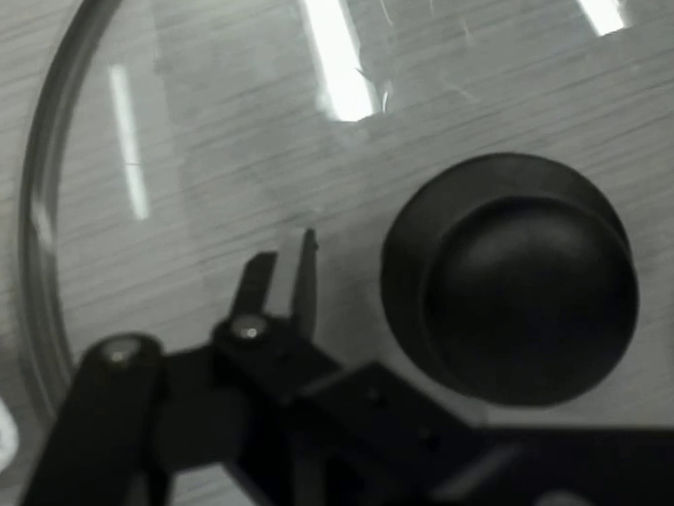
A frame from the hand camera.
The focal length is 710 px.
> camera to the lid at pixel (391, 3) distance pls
19.1 centimetres
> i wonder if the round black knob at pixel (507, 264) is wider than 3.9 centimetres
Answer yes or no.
yes
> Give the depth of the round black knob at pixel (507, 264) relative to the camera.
14.5 centimetres
